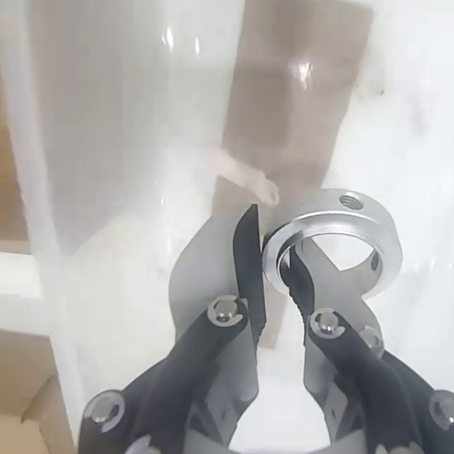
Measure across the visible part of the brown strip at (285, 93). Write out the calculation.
Actual size ≈ 6.2 cm
Edges: (233, 79), (346, 109)
Size in pixels = sqrt((346 - 233)^2 + (109 - 79)^2) = 117 px
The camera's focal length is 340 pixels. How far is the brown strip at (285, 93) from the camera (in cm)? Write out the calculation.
Depth = focal length * actual size / size in pixels = 340 * 6.2 / 117 = 18.0 cm
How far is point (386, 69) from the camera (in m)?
0.172
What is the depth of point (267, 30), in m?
0.167
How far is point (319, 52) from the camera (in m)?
0.170
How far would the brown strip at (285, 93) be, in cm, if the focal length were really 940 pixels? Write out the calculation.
Depth = focal length * actual size / size in pixels = 940 * 6.2 / 117 = 49.8 cm
